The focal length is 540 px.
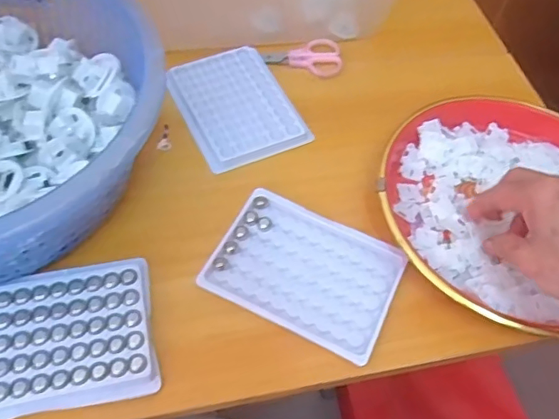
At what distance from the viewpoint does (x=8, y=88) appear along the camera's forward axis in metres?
0.373

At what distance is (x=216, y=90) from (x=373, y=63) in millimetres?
157

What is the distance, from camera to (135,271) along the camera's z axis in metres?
0.374

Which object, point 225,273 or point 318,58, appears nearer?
point 225,273

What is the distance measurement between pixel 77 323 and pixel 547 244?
0.981 ft

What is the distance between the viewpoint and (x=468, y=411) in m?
0.776

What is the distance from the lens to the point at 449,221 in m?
0.418

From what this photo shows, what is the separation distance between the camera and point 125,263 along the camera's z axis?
0.379 metres

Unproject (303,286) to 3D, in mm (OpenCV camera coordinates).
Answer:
(17, 56, 387)

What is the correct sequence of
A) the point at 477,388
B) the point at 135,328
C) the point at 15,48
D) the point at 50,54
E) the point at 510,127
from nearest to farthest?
the point at 135,328 < the point at 50,54 < the point at 15,48 < the point at 510,127 < the point at 477,388

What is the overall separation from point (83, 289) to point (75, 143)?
0.339 ft

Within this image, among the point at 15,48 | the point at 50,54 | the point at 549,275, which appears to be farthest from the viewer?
the point at 15,48

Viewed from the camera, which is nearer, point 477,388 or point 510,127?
point 510,127

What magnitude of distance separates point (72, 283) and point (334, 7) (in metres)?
0.376

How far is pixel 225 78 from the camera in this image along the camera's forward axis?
495mm

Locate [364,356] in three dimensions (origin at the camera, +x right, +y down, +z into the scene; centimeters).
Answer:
(5.6, 9.7, 35.4)

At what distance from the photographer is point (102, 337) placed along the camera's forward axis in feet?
1.133

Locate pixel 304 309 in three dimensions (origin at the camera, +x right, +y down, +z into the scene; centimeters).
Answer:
(1.7, 7.0, 37.7)

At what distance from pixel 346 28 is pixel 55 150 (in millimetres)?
318

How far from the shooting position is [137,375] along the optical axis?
0.334 metres

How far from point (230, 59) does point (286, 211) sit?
0.176 metres

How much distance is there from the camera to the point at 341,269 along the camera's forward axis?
398 millimetres

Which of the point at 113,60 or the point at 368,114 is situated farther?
the point at 368,114
